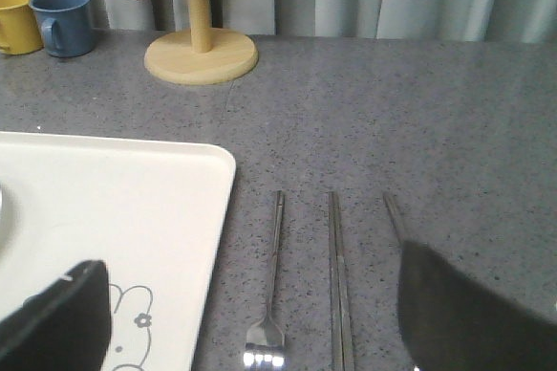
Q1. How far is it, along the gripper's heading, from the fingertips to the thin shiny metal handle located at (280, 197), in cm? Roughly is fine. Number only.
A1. 27

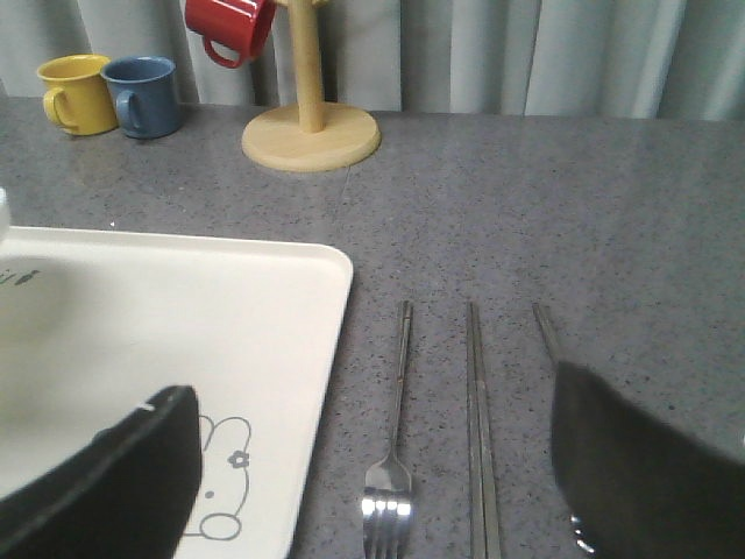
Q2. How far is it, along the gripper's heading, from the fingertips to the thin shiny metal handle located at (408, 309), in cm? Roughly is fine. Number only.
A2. 27

